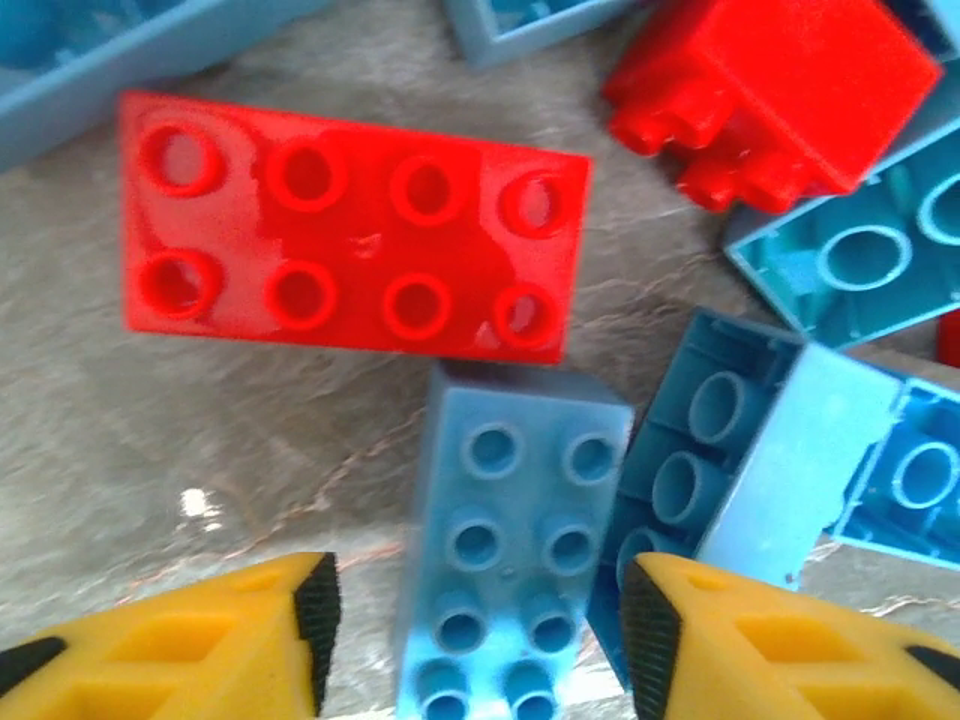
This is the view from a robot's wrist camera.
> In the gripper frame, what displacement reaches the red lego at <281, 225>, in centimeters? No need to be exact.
3 left; 5 up; 1 forward
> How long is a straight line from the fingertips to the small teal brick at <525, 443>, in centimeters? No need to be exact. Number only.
2
